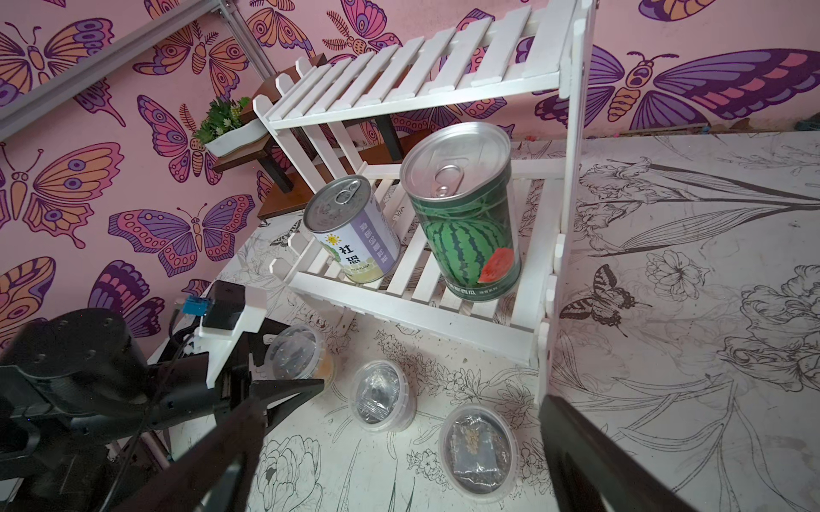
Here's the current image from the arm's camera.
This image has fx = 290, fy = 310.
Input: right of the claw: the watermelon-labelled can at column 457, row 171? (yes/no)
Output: yes
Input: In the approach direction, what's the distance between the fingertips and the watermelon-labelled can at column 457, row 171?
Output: About 5.2 in along the axis.
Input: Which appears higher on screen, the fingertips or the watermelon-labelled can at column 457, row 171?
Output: The watermelon-labelled can at column 457, row 171 is higher in the camera image.
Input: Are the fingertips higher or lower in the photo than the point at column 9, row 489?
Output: In the photo, the fingertips appear higher than the point at column 9, row 489.
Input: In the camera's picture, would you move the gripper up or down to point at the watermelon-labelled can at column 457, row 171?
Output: Looks like up.
